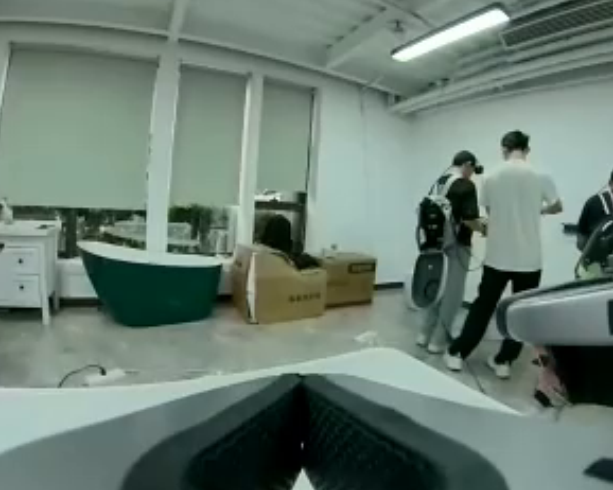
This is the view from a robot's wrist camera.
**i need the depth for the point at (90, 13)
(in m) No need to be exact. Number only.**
2.03

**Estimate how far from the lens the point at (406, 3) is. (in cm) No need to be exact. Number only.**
211

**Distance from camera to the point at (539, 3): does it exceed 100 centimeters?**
yes

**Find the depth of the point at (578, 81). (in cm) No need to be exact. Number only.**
221

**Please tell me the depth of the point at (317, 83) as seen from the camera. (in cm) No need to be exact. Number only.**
343

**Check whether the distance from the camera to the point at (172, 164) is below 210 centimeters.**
no

